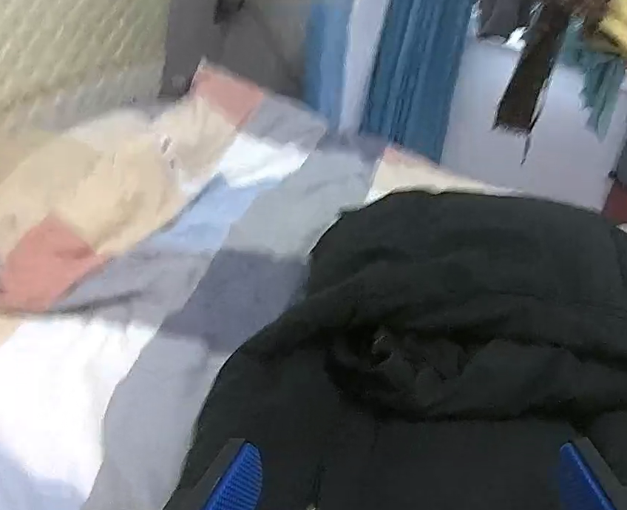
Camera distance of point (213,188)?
73.0 cm

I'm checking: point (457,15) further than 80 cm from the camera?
yes

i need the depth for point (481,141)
222.2 cm

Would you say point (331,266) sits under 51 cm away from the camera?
yes

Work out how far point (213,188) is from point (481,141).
187.3 cm

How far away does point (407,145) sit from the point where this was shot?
221.7 cm

